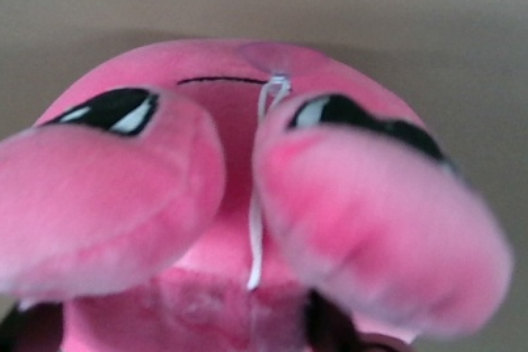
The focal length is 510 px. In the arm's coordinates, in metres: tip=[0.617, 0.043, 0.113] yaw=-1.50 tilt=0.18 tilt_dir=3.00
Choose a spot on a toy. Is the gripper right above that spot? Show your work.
Toy: pixel (207, 182)
Where the gripper would land: (190, 296)
Error right in the image: about 0.009 m
Error up in the image: about 0.058 m
Image right, in the arm's axes = (cos(yaw), sin(yaw)) = (cos(-1.50), sin(-1.50)) = (0.071, -0.997)
Image up, in the arm's axes = (-sin(yaw), cos(yaw)) = (0.997, 0.071)
Move = error right * image right + error up * image up = 0.009 * (0.071, -0.997) + 0.058 * (0.997, 0.071) = (0.058, -0.005) m
Target = tip + move = (0.617, 0.043) + (0.058, -0.005) = (0.675, 0.038) m
Distance to move = sqrt(0.058^2 + (-0.005)^2) = 0.058 m
Lined up (within 0.02 m)? 0.058 >= 0.02, so no
